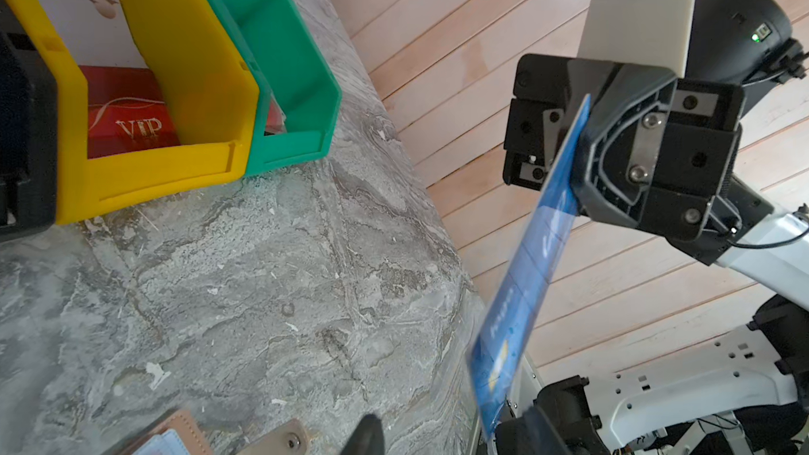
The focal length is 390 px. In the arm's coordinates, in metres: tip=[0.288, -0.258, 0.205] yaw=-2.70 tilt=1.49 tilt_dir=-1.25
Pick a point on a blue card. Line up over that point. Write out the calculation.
Blue card: at (555, 221)
Going straight down, the gripper lands: below the image
Offset right in the image ≈ -0.004 m
Offset up in the image ≈ 0.044 m
Image right, in the arm's axes = (cos(yaw), sin(yaw)) = (cos(-2.70), sin(-2.70)) = (-0.904, -0.427)
Image up, in the arm's axes = (-sin(yaw), cos(yaw)) = (0.427, -0.904)
Move = offset right · image right + offset up · image up = -0.004 · (-0.904, -0.427) + 0.044 · (0.427, -0.904) = (0.022, -0.038) m
Target = tip + move = (0.288, -0.258) + (0.022, -0.038) = (0.310, -0.296) m
Distance to move = √(0.022² + (-0.038)²) = 0.044 m
Lined up to begin with (within 0.02 m)? 0.044 ≥ 0.02, so no
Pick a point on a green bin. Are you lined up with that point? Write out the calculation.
Green bin: at (253, 6)
Going straight down, the gripper lands: below the image
Offset right in the image ≈ -0.134 m
Offset up in the image ≈ 0.369 m
Image right, in the arm's axes = (cos(yaw), sin(yaw)) = (cos(-2.70), sin(-2.70)) = (-0.904, -0.427)
Image up, in the arm's axes = (-sin(yaw), cos(yaw)) = (0.427, -0.904)
Move = offset right · image right + offset up · image up = -0.134 · (-0.904, -0.427) + 0.369 · (0.427, -0.904) = (0.279, -0.276) m
Target = tip + move = (0.288, -0.258) + (0.279, -0.276) = (0.567, -0.534) m
Distance to move = √(0.279² + (-0.276)²) = 0.392 m
Lined up (within 0.02 m)? 0.392 ≥ 0.02, so no
